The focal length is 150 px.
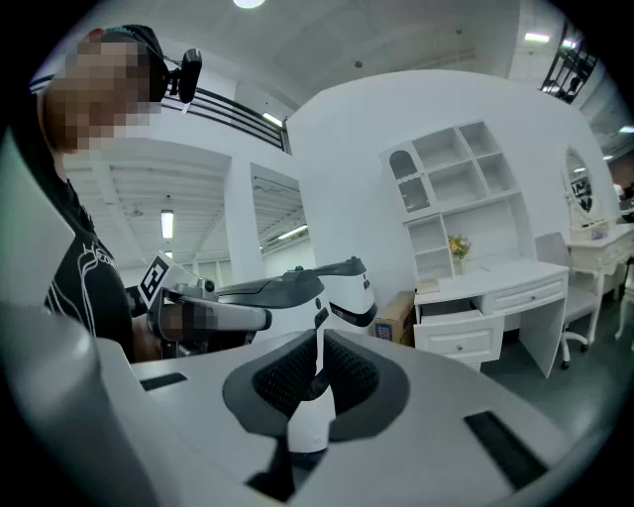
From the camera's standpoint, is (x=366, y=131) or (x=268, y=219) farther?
(x=268, y=219)

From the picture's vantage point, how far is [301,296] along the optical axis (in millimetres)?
606

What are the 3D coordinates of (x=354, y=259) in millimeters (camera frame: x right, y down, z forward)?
(300, 54, 1248)

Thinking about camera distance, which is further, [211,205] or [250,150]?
[211,205]

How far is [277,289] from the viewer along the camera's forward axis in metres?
0.553

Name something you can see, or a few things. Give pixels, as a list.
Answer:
- open drawer (457, 335)

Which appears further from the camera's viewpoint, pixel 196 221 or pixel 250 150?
pixel 196 221

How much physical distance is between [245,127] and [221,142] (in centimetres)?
86.1

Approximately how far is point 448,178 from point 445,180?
35 millimetres

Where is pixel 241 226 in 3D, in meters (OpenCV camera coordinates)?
(-0.735, -0.260, 1.308)

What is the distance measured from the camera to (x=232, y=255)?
135.6 centimetres

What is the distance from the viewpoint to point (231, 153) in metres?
1.339

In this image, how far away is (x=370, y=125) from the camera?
4.566 feet

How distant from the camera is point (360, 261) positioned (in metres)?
1.293

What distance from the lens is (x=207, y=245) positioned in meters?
3.784

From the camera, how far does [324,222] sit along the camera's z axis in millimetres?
1912

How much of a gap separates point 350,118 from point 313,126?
66.2 cm

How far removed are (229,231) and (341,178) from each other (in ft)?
4.654
